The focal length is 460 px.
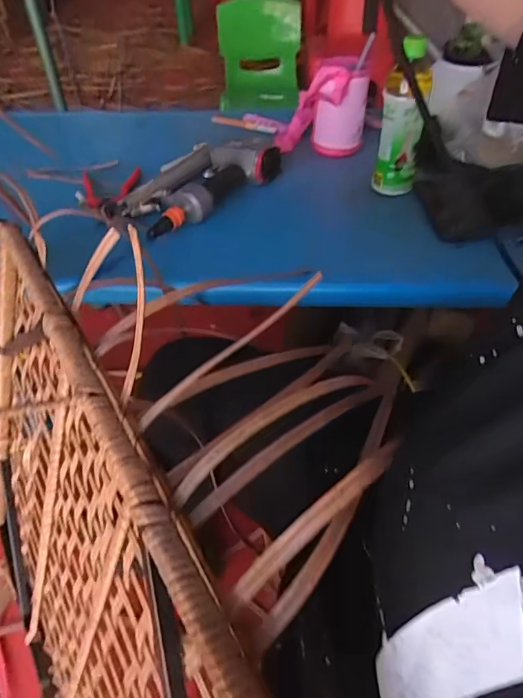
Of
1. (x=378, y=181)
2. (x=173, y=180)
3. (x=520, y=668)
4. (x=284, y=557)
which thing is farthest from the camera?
(x=173, y=180)

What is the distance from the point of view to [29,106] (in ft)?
7.775

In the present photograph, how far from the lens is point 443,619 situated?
0.616ft

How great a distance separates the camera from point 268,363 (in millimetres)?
482

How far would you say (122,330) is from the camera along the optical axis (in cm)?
44.1

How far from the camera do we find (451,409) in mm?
226

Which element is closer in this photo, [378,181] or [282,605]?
[282,605]

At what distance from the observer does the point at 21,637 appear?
2.526 feet

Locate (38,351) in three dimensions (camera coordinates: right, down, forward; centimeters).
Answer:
(-26.5, 0.3, 55.2)

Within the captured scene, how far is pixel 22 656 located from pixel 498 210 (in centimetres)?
100.2

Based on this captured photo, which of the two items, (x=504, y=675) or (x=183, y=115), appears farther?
(x=183, y=115)

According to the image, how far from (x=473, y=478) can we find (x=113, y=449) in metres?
0.248

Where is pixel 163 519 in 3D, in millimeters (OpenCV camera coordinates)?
(-66, 115, 314)

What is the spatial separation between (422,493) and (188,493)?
0.579ft

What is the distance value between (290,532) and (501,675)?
0.415ft

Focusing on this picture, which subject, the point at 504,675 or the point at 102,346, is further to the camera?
the point at 102,346

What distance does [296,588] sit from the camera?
28.2 centimetres

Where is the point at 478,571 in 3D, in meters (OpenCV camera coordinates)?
(0.086, 0.088, 0.184)

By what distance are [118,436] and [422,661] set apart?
24.8 cm

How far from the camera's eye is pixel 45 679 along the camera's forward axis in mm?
719

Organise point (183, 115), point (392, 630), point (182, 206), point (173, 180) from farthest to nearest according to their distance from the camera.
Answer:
point (183, 115)
point (173, 180)
point (182, 206)
point (392, 630)

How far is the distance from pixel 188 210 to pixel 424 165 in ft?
1.393

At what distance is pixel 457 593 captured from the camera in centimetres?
18.7
